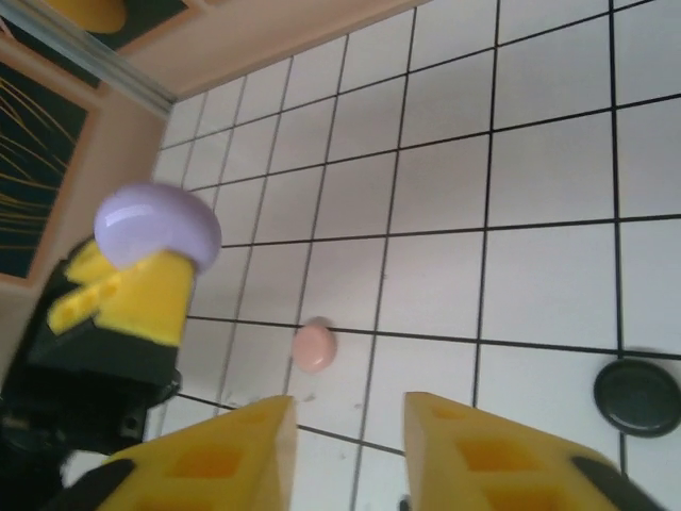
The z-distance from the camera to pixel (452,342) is 14.3in.
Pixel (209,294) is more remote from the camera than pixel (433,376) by 8.0in.
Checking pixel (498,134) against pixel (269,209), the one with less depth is pixel (498,134).
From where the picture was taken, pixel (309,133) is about 21.7in away.
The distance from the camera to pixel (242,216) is 22.7in.
